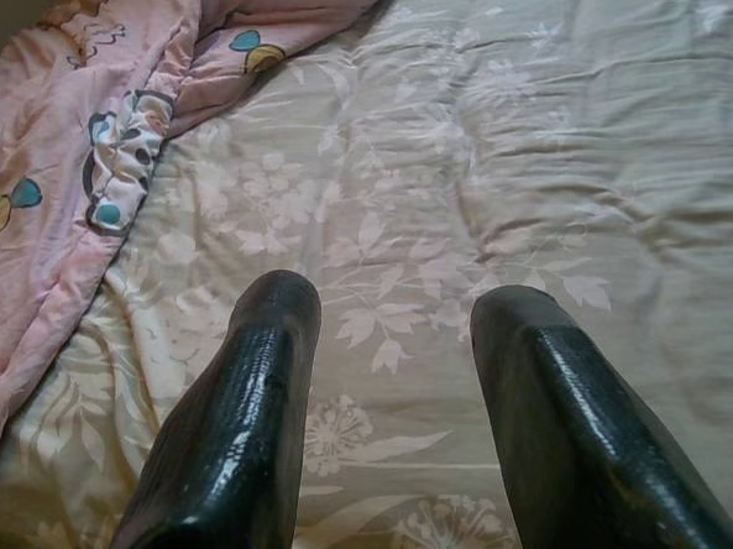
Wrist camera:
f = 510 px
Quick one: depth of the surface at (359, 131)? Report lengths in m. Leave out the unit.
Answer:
0.577
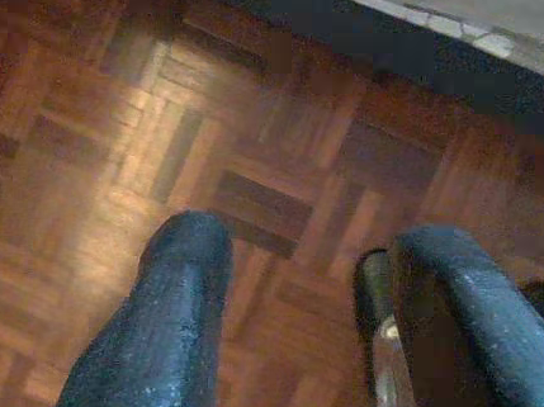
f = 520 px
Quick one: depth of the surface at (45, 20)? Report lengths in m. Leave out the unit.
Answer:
0.644
